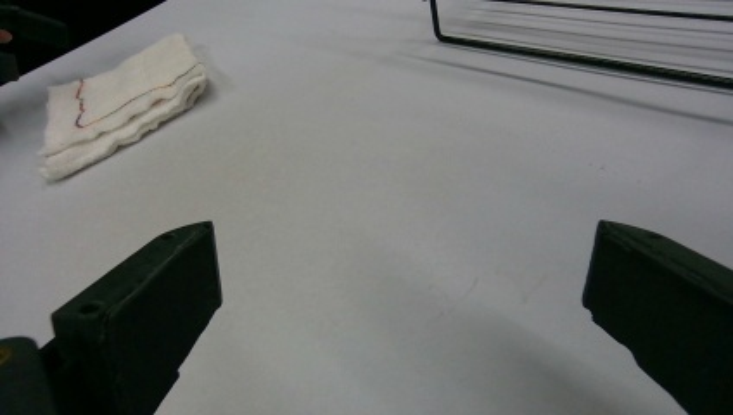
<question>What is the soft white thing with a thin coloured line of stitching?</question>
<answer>It is a folded white cloth.</answer>
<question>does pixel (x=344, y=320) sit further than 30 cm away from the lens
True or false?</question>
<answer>false</answer>
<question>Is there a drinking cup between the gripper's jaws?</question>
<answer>No, there isn't.</answer>
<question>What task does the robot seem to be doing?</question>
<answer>It seems to be getting ready to handle something on the table, though its open gripper isn't holding anything yet.</answer>
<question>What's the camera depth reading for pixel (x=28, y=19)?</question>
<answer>approx. 36.5 cm</answer>
